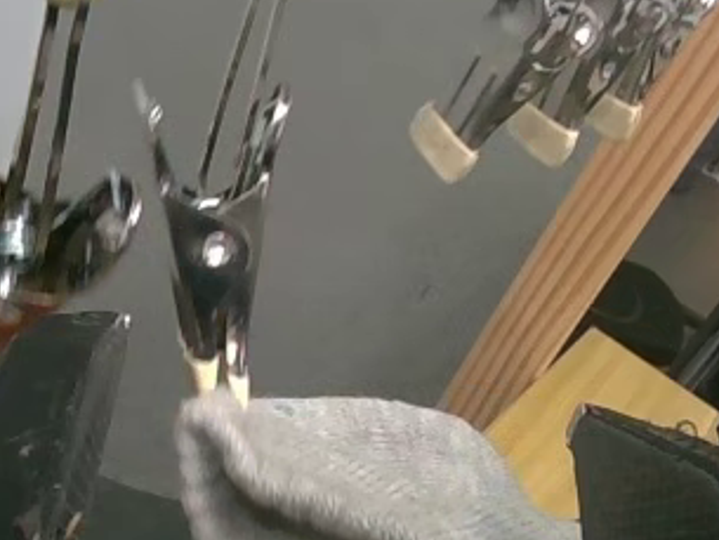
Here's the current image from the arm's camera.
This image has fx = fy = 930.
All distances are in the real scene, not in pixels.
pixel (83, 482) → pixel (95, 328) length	17 millimetres.
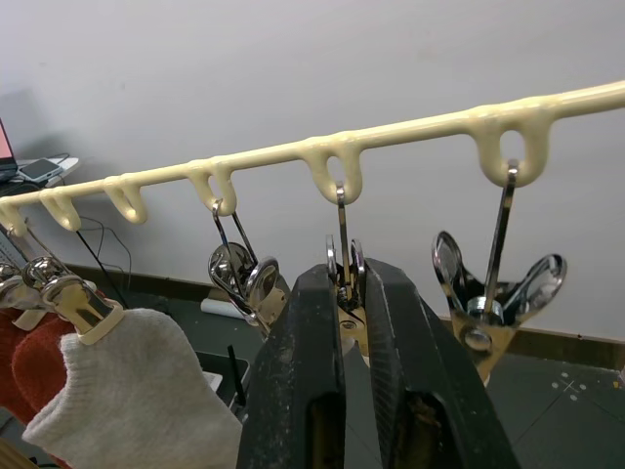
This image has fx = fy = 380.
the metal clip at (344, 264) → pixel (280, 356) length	45 millimetres.
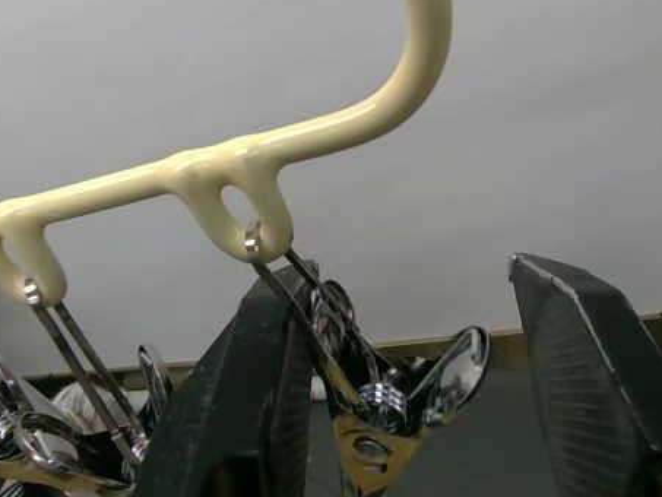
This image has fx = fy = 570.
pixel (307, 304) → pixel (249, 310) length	12 millimetres.
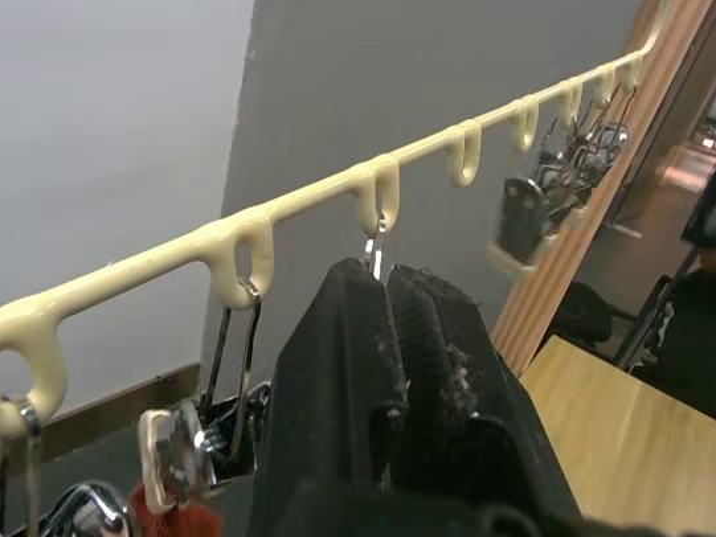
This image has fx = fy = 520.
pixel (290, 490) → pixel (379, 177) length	77 millimetres.
